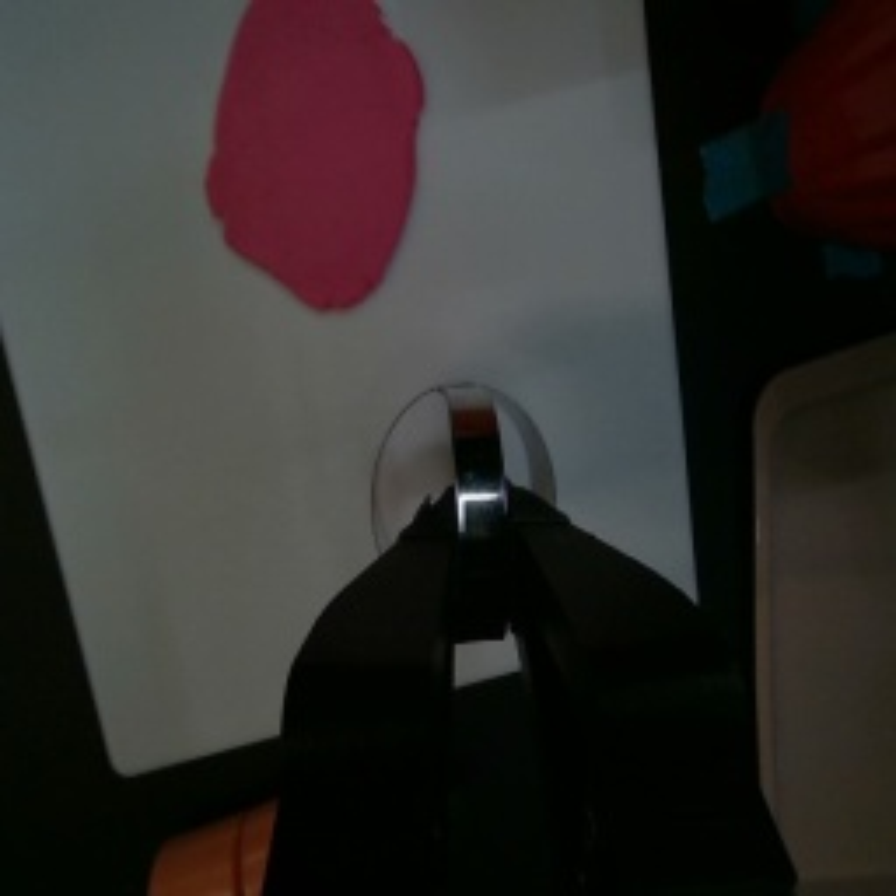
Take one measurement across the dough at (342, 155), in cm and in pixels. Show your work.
Actual size ≈ 7.6 cm
Edges: (213, 143), (416, 162)
Size in pixels = √((416 − 213)² + (162 − 143)²) = 204 px
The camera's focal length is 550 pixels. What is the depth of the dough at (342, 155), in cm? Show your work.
Depth = focal length × actual size / size in pixels = 550 × 7.6 / 204 = 20.5 cm
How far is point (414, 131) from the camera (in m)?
0.206
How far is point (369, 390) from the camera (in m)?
0.216
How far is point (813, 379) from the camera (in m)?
0.235
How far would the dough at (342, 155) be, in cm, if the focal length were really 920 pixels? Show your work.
Depth = focal length × actual size / size in pixels = 920 × 7.6 / 204 = 34.3 cm
